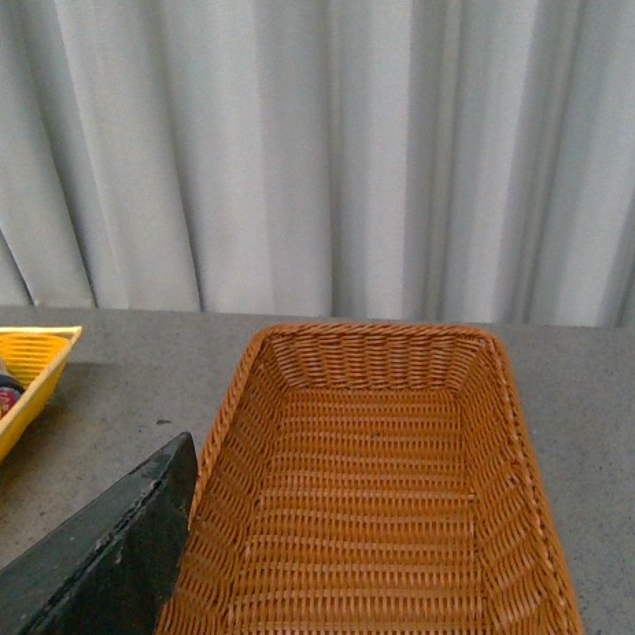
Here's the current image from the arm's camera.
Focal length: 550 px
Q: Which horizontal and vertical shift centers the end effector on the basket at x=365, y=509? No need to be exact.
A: left by 1 centimeter, down by 27 centimeters
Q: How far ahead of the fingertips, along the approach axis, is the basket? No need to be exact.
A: 22 centimeters
